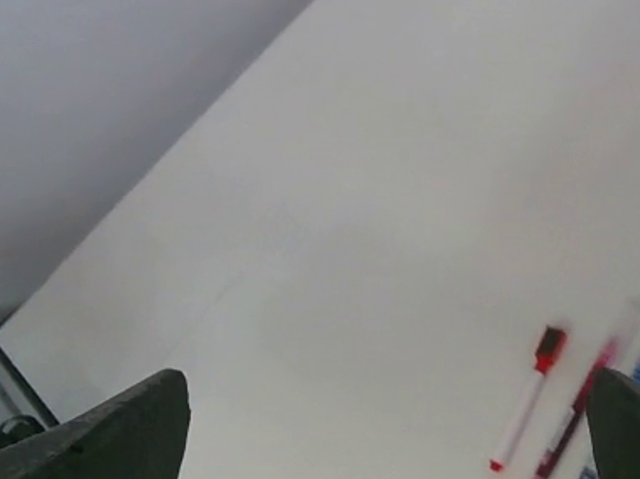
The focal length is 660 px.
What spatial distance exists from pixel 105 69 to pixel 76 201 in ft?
0.50

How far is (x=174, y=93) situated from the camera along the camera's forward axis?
2.736 feet

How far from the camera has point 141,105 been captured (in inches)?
31.98

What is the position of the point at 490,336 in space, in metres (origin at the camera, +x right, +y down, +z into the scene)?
(0.121, 0.069, 0.456)

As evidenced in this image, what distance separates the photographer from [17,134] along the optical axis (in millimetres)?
742

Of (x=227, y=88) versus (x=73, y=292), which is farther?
(x=227, y=88)

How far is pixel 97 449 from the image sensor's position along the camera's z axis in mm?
103

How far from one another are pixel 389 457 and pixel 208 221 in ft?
1.07

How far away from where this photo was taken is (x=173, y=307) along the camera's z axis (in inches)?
24.52

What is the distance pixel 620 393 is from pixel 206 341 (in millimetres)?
487

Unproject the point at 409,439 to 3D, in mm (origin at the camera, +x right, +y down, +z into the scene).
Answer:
(61, 137, 438)

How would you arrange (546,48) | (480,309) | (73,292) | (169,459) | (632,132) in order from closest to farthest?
1. (169,459)
2. (480,309)
3. (632,132)
4. (546,48)
5. (73,292)

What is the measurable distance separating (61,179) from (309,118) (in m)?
0.30

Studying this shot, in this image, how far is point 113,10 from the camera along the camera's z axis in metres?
0.76

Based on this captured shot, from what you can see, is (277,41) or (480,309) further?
(277,41)

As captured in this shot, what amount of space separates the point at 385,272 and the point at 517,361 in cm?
13.9

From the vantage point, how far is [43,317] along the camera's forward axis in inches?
27.63

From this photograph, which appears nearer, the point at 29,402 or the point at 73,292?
the point at 29,402

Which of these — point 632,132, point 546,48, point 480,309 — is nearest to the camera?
point 480,309

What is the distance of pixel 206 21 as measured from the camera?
0.83m

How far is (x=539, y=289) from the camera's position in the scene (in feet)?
1.51

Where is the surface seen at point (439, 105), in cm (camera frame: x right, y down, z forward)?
(11.2, -12.4, 62.0)

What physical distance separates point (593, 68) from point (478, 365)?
29.1cm
